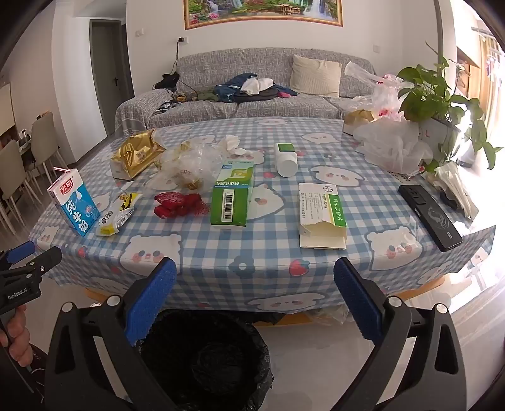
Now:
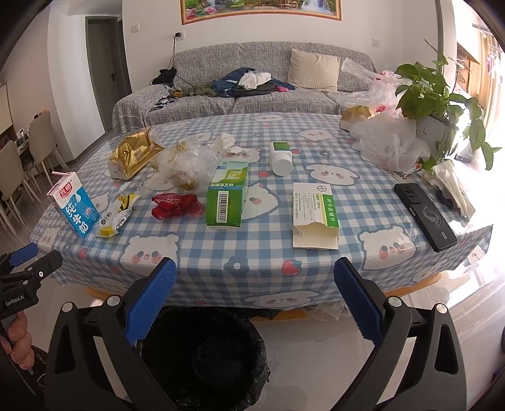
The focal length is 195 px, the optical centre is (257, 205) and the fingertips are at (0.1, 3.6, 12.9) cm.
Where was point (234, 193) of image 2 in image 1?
[240, 192]
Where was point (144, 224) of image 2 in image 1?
[146, 223]
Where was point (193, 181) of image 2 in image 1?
[197, 180]
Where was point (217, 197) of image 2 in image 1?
[222, 196]
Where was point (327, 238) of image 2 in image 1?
[335, 238]
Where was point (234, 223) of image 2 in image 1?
[240, 222]
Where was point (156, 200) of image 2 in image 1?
[159, 199]
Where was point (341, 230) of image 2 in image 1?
[349, 231]
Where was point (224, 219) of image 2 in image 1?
[229, 218]
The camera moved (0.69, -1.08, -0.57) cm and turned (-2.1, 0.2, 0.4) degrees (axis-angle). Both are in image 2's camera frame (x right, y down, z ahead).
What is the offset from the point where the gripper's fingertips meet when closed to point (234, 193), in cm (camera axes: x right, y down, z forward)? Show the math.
Match in image 1: (240, 192)
Lens distortion: small
With the camera's turn undone = (240, 192) rotated by (2.1, -0.2, -0.4) degrees = (239, 185)
Disparity in y = 185 − 193 = -8 px, too small to triangulate
Depth by eye ≈ 25.3 cm
Right of the camera = (x − centre x) × depth ÷ focal length = (234 − 257) × 25.3 ÷ 195 = -3.0 cm
Down from the camera = (y − centre y) × depth ÷ focal length = (193 − 205) × 25.3 ÷ 195 = -1.6 cm
Offset = (right, down, depth) − fingertips = (-3.0, -1.6, 25.3) − (0.1, 3.6, 12.9) = (-3.1, -5.2, 12.4) cm
Between the fingers? no
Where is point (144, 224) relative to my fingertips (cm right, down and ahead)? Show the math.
Match in image 1: (146, 223)
Lens distortion: too large to triangulate
Depth by eye ≈ 27.7 cm
Right of the camera ≈ -18.3 cm
Down from the camera ≈ 3.0 cm
Offset = (right, down, depth) − fingertips = (-18.3, 3.0, 27.7) − (0.1, 3.6, 12.9) = (-18.4, -0.6, 14.8) cm
Between the fingers? no
